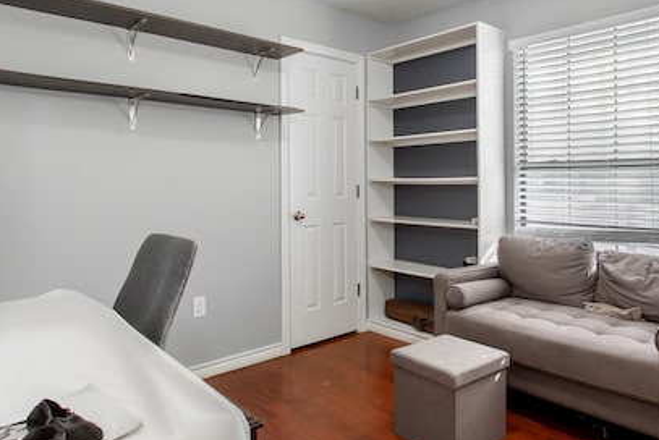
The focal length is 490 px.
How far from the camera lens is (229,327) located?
3.26 metres

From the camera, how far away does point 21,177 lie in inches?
99.3

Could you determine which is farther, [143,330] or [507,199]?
[507,199]

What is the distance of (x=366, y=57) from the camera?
3818mm

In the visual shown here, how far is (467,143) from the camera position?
3419 mm

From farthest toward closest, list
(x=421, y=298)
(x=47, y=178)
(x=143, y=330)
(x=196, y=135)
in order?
1. (x=421, y=298)
2. (x=196, y=135)
3. (x=47, y=178)
4. (x=143, y=330)

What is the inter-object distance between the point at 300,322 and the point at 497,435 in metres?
1.70

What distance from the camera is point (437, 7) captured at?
3543 mm

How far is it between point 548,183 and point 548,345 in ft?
4.00

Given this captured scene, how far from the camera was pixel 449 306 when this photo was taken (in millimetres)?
2752

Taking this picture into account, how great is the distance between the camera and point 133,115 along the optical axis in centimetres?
279

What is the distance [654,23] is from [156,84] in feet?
9.27

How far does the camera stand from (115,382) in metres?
1.13

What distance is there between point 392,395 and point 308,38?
246 cm

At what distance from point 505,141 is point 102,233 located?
2516 mm

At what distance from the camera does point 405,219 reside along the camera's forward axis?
3684mm

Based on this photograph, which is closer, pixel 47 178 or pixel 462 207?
pixel 47 178

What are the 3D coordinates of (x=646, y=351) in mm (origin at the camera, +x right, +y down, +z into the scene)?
(1318, 548, 1925)

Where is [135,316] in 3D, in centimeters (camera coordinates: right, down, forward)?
(-70, 35, 191)

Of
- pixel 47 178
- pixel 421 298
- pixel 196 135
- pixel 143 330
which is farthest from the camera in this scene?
pixel 421 298

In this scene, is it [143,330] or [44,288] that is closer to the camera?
[143,330]

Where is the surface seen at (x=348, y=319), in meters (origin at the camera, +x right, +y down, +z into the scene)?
(0.17, 0.77, 3.89)

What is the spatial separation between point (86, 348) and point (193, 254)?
0.47 m
